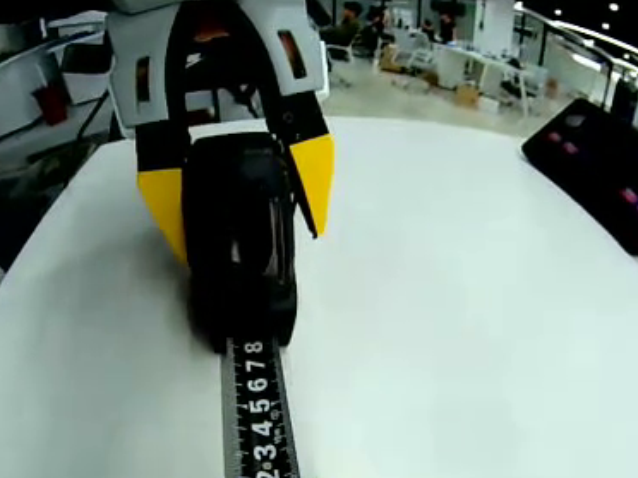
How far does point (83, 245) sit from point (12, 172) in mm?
1565

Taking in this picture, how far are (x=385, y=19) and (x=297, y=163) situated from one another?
198.18 inches

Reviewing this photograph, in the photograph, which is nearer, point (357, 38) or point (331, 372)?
point (331, 372)

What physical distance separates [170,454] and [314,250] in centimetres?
14.7

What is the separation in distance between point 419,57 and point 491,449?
15.574 feet

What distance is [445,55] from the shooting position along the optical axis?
3.813 metres

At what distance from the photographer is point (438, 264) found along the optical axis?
0.227 m

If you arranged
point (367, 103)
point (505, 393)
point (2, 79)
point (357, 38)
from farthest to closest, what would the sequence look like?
1. point (357, 38)
2. point (367, 103)
3. point (2, 79)
4. point (505, 393)

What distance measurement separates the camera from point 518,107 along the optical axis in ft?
12.464

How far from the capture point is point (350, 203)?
281 millimetres

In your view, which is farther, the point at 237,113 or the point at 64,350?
the point at 237,113

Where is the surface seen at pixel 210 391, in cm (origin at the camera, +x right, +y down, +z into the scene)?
(-4.8, 6.7, 14.5)

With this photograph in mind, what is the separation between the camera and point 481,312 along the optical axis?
7.66 inches

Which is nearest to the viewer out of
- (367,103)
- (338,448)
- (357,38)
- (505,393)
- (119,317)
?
(338,448)

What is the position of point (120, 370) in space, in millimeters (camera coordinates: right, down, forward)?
(-96, 62, 149)

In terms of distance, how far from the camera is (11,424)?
0.114 meters

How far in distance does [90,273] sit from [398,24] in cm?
514.2

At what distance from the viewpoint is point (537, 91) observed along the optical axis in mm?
3893

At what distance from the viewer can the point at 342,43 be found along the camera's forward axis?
12.950ft

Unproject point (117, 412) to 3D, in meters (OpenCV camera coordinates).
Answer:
(-0.090, 0.075, 0.131)

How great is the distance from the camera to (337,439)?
12.9cm

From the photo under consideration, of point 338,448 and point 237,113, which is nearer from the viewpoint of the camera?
point 338,448

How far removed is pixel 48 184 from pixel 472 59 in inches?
171.37
